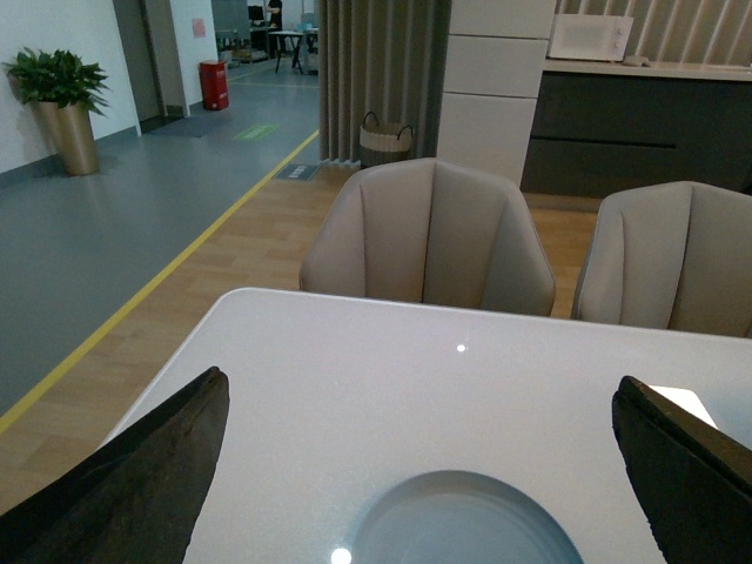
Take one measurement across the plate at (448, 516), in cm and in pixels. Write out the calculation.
Real span ≈ 17.7 cm
Edge pixels: (366, 517), (551, 517)
Span in pixels = 551 - 366 = 185 px
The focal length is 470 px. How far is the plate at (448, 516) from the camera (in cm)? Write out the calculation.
Distance from the camera = focal length × real span / span in pixels = 470 × 17.7 / 185 = 45.0 cm
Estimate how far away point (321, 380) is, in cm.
64.1
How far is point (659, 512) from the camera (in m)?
0.083
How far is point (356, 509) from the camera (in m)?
0.466
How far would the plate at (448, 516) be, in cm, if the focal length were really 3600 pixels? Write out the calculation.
Distance from the camera = focal length × real span / span in pixels = 3600 × 17.7 / 185 = 344.4 cm
